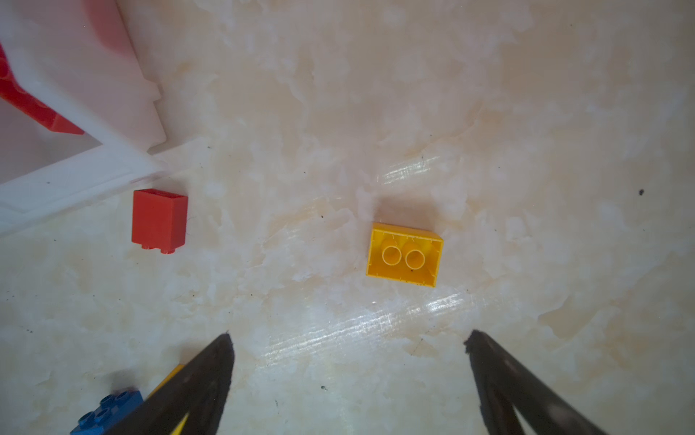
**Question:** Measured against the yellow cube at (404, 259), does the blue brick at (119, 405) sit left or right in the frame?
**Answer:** left

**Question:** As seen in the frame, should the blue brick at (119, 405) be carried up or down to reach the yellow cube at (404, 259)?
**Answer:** up

